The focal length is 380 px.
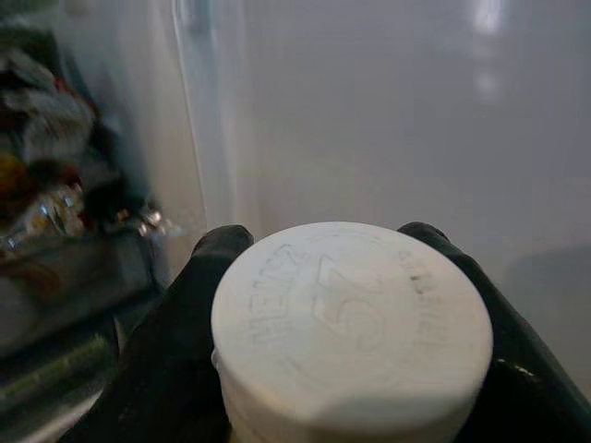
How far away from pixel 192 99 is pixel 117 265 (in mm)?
286

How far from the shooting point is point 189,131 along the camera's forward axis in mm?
311

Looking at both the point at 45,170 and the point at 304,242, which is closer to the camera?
the point at 304,242

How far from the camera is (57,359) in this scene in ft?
1.36

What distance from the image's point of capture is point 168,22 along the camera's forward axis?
0.31m

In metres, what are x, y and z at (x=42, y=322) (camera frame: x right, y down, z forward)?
(-0.295, 0.125, 0.434)

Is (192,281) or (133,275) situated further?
(133,275)

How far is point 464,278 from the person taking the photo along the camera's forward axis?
0.06m

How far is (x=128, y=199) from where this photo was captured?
17.08 inches

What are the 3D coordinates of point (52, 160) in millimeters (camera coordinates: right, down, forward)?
(-267, -62, 408)

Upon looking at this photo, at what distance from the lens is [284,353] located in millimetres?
52

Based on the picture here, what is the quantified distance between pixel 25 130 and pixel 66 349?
248mm

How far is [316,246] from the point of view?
0.07 m

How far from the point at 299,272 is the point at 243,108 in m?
0.20

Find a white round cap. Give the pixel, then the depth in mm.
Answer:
(350, 328), 55 mm

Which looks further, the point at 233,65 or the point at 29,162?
the point at 29,162

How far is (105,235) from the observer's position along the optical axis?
0.45 m

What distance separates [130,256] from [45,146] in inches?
6.43
